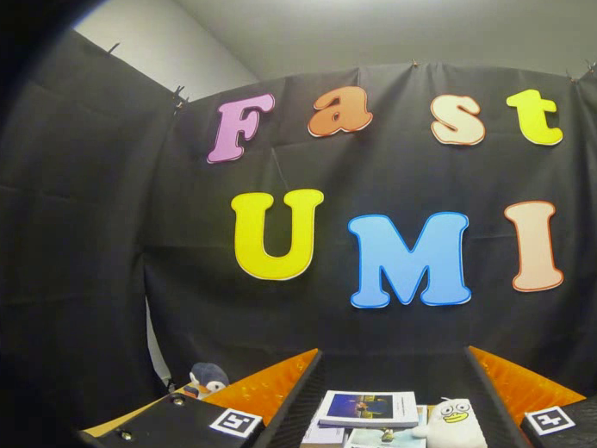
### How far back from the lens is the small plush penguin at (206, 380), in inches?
23 in

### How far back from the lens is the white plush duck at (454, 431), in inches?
13 in

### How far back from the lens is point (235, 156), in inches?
44 in

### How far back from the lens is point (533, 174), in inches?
25 in

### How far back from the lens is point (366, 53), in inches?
74 in

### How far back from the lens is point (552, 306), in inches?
21 in

